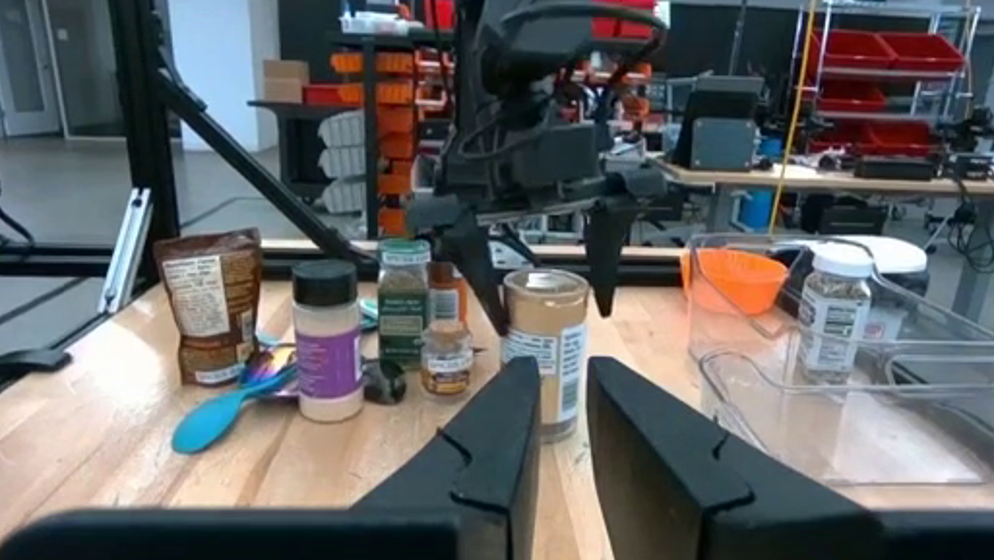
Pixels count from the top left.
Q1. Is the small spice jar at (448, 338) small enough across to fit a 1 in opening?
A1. no

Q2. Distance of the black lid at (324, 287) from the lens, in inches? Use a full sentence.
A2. From the lens, the black lid at (324, 287) is about 16.5 in away.

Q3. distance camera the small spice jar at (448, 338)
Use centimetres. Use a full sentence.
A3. The distance from the camera to the small spice jar at (448, 338) is 47.3 cm.

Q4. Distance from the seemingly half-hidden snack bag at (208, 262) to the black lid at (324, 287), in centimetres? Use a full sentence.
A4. The black lid at (324, 287) and the seemingly half-hidden snack bag at (208, 262) sit about 11.1 cm from each other.

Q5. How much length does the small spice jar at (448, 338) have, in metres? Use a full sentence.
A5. End to end, the small spice jar at (448, 338) spans about 0.056 m.

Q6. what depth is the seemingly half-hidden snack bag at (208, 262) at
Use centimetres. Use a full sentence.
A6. The seemingly half-hidden snack bag at (208, 262) is at a depth of 46.6 cm.

